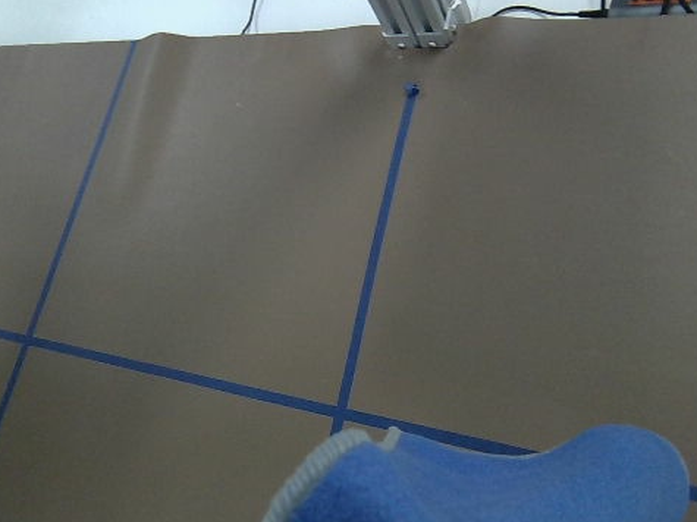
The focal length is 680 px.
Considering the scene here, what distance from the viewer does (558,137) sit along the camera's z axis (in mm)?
619

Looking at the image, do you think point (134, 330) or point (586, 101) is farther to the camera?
point (134, 330)

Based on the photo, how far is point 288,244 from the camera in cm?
68.5

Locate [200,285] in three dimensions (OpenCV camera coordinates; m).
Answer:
(-0.155, 0.025, 0.706)

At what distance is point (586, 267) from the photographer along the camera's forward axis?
0.56 meters

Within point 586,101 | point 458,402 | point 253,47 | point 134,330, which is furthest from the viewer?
point 253,47

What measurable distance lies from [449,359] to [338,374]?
10.2 cm

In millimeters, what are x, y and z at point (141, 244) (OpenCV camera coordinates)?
(-232, -19, 759)

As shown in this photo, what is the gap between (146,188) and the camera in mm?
791

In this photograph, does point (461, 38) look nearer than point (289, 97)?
Yes

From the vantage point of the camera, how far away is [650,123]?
59.1cm

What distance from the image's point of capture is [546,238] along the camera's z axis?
0.59 meters

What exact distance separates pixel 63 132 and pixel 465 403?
0.64m

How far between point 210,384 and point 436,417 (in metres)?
0.23

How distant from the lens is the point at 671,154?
1.882ft

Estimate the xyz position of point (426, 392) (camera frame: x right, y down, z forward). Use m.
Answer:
(0.066, 0.111, 0.573)

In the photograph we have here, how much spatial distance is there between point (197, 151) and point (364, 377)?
0.35 metres

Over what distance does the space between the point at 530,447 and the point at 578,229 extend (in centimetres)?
18.8

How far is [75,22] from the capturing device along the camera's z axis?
113.0 centimetres

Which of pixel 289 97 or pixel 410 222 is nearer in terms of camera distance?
pixel 410 222

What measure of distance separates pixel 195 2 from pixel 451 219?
0.64m

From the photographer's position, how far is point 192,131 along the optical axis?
79.9 cm

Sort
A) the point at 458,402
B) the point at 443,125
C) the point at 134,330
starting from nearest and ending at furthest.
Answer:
the point at 458,402
the point at 443,125
the point at 134,330
